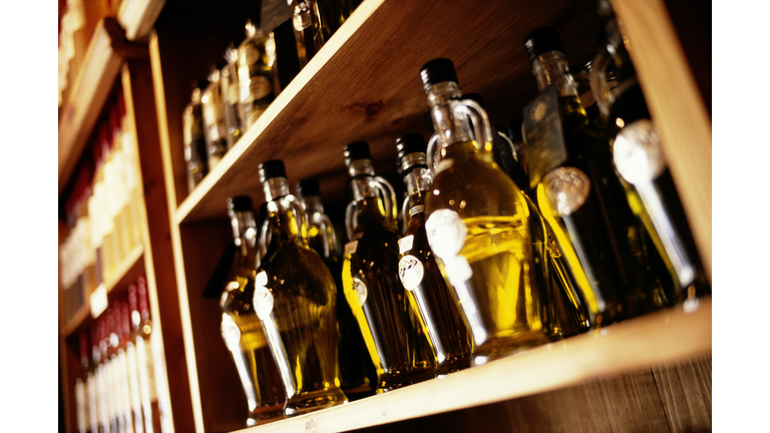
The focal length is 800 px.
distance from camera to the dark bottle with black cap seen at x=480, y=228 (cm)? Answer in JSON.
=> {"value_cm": 68.1}
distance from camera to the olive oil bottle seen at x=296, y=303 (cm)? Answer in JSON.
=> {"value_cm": 91.0}
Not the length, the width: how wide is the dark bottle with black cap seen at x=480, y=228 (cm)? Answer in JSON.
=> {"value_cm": 8.8}
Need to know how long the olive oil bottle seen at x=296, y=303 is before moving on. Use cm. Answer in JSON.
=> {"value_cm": 29.0}
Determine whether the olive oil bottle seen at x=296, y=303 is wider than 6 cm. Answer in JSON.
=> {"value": true}
